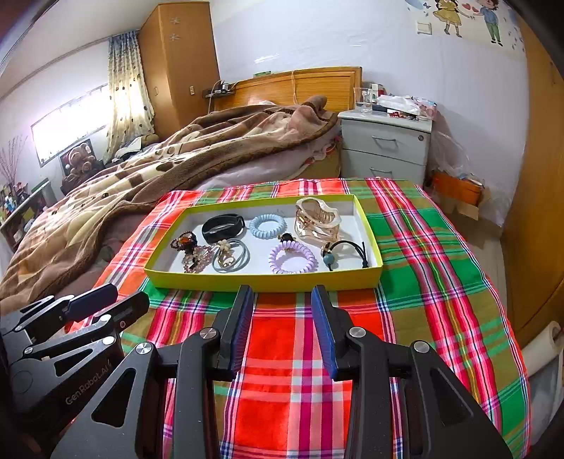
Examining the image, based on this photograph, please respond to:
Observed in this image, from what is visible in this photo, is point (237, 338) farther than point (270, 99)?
No

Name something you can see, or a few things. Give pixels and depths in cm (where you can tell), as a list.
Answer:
- lilac spiral hair tie [293, 258]
- plaid-covered table [282, 353]: 17.4 cm
- gold charm [231, 261]: 27.0 cm
- shallow yellow-green cardboard tray [264, 282]: 21.6 cm
- black band [223, 226]

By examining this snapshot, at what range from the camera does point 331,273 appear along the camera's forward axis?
200mm

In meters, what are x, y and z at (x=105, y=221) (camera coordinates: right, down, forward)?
(-0.441, -0.039, 0.414)

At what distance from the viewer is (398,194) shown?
14.06 inches

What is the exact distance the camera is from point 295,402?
0.446 ft

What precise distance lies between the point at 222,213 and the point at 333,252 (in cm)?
18.9

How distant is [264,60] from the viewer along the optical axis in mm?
1331

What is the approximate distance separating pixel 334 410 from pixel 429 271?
0.617 feet

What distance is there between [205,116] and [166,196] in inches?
44.77

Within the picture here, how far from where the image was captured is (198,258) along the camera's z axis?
0.918 feet

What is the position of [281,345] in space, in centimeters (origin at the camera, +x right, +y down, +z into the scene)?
(0.1, 9.8, 18.0)

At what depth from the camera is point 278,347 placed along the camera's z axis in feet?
0.585

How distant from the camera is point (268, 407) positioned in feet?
0.439

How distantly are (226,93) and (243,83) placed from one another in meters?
0.204

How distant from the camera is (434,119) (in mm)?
770

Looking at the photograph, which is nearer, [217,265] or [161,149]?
[217,265]

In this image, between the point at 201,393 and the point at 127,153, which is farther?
the point at 127,153
